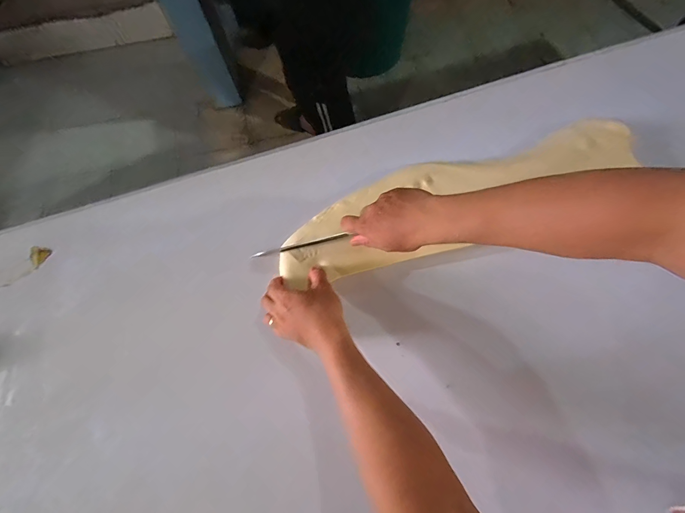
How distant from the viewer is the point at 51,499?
0.465 metres

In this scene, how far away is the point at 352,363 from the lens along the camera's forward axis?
0.405m

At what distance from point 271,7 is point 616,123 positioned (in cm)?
161.0

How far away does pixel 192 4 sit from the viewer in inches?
53.49

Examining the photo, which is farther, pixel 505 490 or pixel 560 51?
pixel 560 51

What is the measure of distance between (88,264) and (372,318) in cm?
56.1

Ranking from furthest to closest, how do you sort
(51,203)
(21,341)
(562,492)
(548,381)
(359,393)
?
(51,203) → (21,341) → (548,381) → (562,492) → (359,393)

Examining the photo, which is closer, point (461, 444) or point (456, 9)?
point (461, 444)

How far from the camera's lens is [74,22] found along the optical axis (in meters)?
2.010

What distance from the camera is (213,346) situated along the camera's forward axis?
2.508 feet

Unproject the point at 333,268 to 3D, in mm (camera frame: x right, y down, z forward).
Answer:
(-13, 19, 531)

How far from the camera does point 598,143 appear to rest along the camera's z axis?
573 mm

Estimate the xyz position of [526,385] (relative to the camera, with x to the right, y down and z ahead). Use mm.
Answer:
(258, 181, 481)

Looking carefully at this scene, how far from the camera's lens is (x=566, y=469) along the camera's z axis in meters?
0.436

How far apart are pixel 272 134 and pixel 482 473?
164.8cm

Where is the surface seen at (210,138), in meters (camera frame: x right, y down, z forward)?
(-0.696, -0.624, 1.813)

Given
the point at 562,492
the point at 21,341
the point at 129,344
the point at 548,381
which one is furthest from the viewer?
the point at 129,344

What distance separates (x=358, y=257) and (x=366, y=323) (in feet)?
0.334

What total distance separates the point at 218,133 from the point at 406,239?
165.9cm

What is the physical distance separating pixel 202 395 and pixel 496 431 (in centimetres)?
54.1

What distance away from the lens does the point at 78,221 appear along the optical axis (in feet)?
2.184

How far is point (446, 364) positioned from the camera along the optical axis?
503 mm

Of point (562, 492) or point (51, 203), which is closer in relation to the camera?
point (562, 492)
